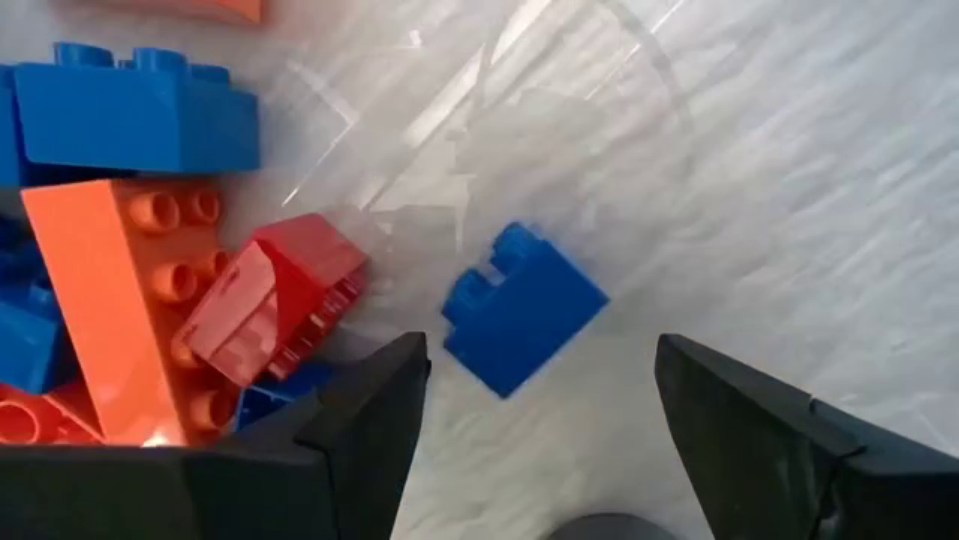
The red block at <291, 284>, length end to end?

I'd guess 4.4 centimetres.

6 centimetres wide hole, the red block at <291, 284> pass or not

yes

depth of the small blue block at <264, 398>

Somewhere near 11.3 centimetres.

